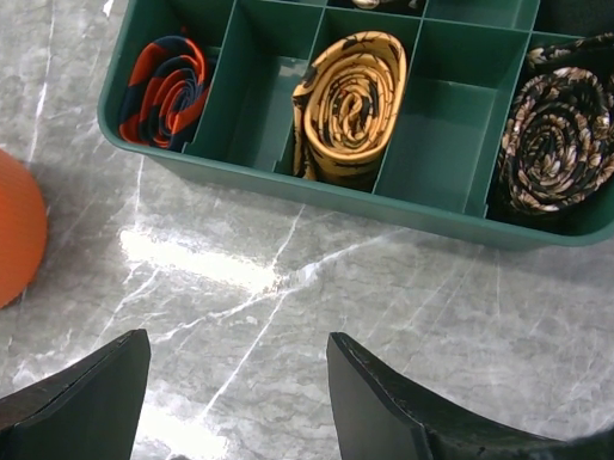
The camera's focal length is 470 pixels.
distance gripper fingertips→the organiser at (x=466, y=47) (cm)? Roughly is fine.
~25cm

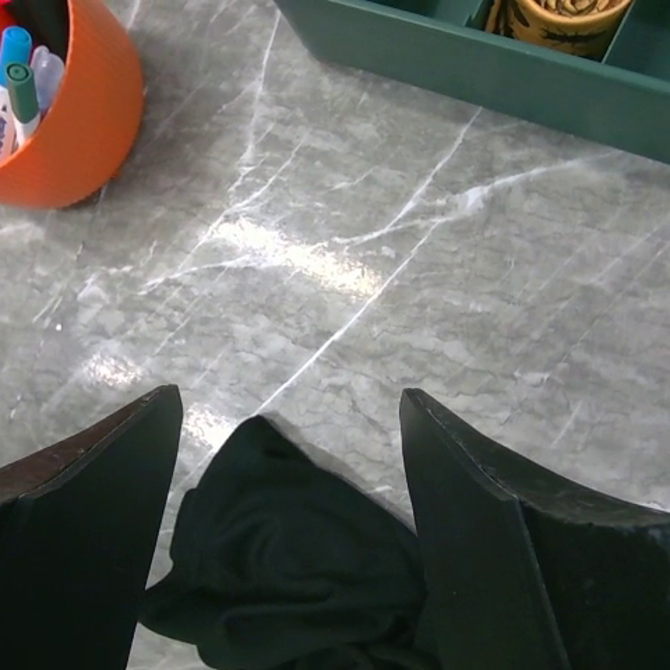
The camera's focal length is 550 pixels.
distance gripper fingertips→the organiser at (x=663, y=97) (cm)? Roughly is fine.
~19cm

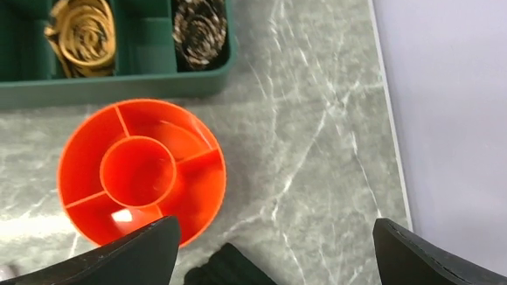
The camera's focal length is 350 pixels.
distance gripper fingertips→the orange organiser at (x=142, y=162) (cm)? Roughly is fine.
~27cm

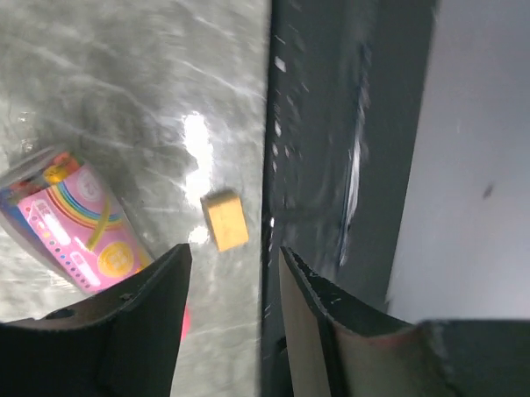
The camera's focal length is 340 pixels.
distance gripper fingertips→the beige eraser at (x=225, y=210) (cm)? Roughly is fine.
~7cm

